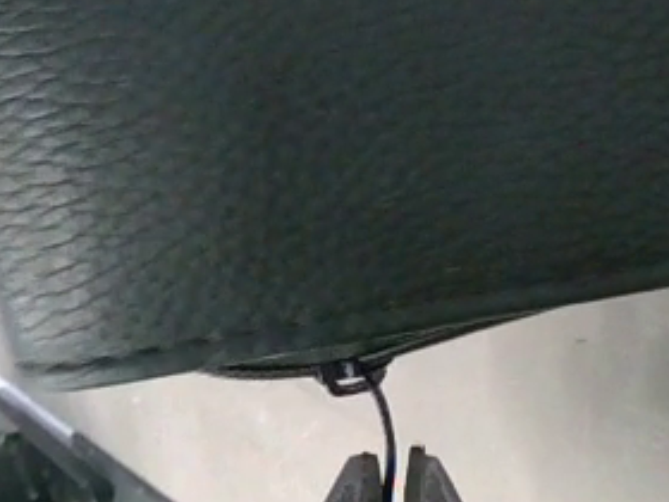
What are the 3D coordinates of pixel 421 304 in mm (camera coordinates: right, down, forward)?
(11, 7, 114)

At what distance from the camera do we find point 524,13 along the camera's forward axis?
0.358ft

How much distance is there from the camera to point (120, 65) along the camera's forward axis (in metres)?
0.113

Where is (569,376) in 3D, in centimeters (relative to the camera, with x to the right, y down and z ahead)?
(4.2, 2.2, 16.2)

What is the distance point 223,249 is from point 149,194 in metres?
0.011

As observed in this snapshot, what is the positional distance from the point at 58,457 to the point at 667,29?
403mm

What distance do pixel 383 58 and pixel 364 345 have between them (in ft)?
0.119

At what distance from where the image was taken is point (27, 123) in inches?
4.55

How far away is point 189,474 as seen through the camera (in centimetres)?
33.6

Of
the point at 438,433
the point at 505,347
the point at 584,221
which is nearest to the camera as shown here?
the point at 584,221

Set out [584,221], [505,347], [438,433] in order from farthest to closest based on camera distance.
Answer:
[438,433], [505,347], [584,221]

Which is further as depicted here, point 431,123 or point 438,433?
point 438,433

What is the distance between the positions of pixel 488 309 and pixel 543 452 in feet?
0.230

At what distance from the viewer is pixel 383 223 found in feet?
0.372

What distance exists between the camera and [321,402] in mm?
242

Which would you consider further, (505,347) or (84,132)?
(505,347)

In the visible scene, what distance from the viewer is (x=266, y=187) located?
0.113m

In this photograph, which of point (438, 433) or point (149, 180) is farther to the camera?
point (438, 433)

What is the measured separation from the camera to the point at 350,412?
231 mm

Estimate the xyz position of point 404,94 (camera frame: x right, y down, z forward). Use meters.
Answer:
(0.008, -0.018, 0.111)

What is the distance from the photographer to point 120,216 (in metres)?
0.116

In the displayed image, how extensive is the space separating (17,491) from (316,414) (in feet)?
0.932

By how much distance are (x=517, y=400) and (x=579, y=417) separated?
0.63 inches
